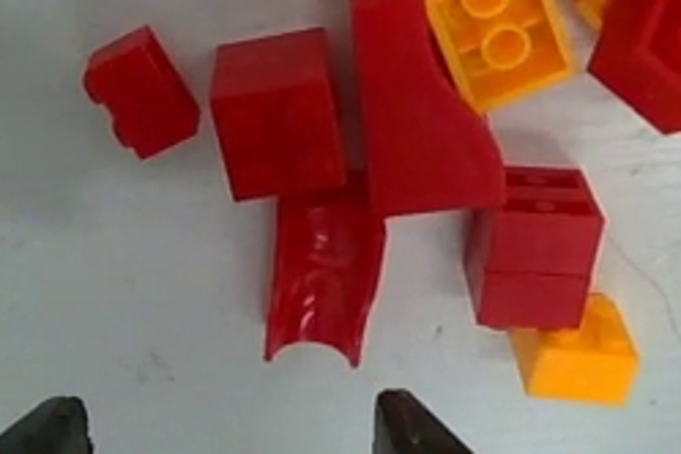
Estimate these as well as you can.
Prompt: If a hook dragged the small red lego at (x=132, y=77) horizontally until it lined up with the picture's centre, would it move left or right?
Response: Right

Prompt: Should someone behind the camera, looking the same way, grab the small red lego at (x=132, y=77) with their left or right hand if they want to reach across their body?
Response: Right

